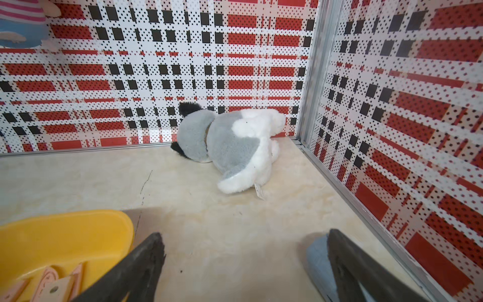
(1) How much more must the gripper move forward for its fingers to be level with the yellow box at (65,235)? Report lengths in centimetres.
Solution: 7.6 centimetres
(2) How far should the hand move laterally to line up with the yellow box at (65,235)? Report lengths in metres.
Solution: 0.218 metres left
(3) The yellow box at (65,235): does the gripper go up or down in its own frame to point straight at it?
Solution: down
